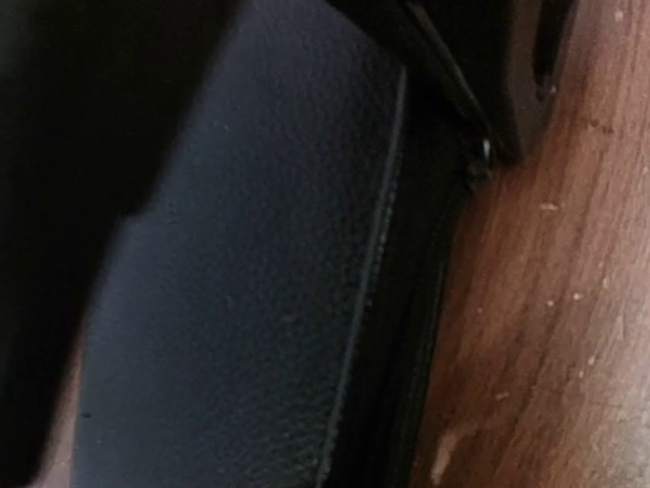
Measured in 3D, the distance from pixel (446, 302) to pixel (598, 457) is 2.0 inches.
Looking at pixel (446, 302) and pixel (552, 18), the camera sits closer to pixel (552, 18).
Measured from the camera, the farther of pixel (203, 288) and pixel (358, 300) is pixel (203, 288).
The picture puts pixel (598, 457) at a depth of 3.6 inches.
